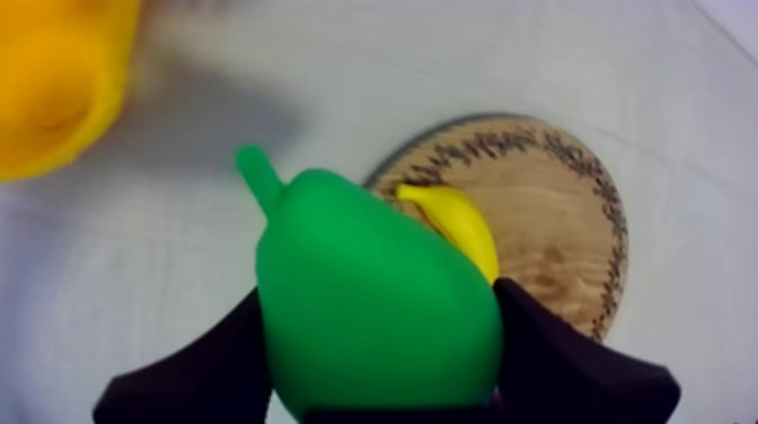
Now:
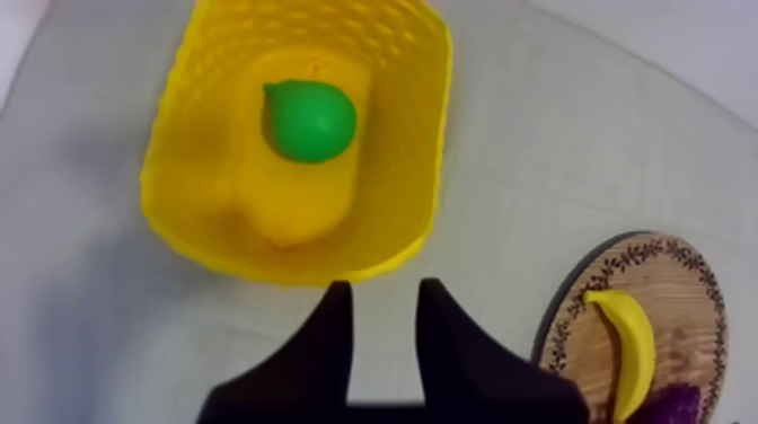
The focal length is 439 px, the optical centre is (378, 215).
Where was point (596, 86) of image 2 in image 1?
out of view
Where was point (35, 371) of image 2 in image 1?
out of view
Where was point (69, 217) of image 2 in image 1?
out of view
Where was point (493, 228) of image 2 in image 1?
[280, 95]
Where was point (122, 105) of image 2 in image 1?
out of view
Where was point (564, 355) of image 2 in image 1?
hidden
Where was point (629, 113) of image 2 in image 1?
out of view
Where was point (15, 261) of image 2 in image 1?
out of view
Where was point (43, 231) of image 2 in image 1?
out of view
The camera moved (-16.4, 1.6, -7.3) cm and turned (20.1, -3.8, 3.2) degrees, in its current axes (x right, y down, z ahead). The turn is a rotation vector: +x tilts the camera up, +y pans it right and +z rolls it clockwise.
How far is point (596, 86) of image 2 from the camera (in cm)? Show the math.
In image 1: out of view, so can't triangulate
Estimated depth ≈ 44.8 cm
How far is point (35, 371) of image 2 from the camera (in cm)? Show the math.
In image 1: out of view, so can't triangulate
Estimated depth ≈ 30.9 cm
